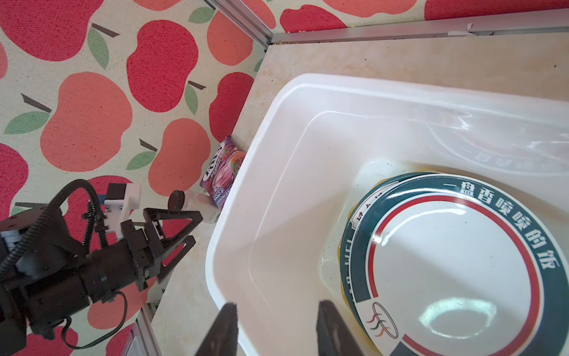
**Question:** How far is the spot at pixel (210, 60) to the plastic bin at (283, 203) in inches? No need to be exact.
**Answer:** 18in

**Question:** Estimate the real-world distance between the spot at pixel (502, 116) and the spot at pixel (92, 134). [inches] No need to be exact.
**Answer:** 25in

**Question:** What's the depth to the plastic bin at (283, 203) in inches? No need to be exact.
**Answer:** 13in

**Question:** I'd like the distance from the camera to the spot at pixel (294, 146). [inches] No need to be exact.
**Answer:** 12in

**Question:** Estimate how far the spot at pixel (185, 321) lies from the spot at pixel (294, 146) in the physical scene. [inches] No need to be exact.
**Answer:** 18in

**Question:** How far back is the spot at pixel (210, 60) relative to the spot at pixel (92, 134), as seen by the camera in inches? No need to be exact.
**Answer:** 5in

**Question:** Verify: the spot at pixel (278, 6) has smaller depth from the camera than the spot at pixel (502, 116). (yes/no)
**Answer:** No

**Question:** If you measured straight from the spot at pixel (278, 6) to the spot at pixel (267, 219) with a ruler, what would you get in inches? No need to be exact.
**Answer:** 18in

